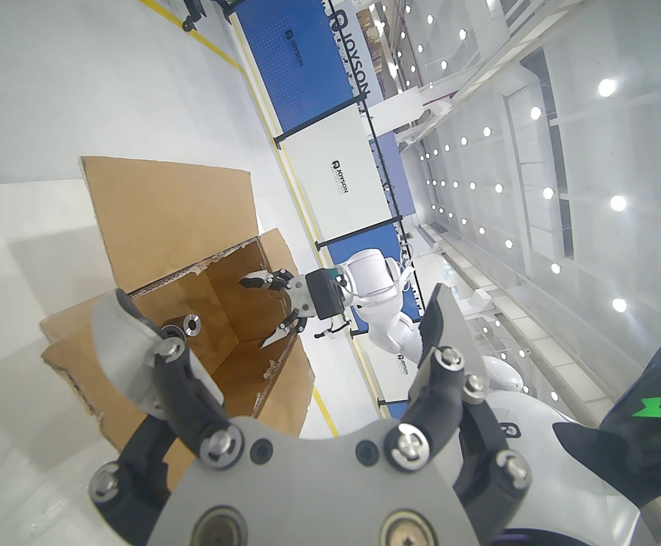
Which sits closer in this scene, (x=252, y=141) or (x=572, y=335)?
(x=252, y=141)

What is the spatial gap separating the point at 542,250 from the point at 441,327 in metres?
7.005

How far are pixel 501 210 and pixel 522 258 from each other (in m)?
1.278

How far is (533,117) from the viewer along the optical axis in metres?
4.383

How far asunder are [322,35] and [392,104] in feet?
10.404

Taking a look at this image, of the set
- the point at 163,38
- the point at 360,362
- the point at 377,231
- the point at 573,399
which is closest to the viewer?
the point at 163,38

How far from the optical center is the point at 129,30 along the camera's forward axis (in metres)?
1.257

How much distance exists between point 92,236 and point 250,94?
3.066m

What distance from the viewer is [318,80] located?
263.5 cm

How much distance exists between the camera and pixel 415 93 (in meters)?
5.054

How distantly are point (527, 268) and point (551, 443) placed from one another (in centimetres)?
703.0

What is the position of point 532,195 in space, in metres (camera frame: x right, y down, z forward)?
(4.565, -1.727, 4.969)

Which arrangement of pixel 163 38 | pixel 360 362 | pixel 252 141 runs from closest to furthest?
1. pixel 163 38
2. pixel 252 141
3. pixel 360 362

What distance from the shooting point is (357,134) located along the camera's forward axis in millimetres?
2691

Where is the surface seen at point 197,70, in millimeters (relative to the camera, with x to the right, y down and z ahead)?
(-914, -1602, 1818)

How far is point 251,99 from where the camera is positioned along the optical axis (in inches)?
104.64

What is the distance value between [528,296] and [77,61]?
7879 mm

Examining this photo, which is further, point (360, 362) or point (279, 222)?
point (360, 362)

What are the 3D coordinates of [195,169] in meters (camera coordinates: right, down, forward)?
(-0.146, -0.132, 0.297)

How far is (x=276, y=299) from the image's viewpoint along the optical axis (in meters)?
0.508

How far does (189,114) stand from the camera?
5.285ft

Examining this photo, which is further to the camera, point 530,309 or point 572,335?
point 530,309

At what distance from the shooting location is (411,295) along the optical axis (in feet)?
10.748
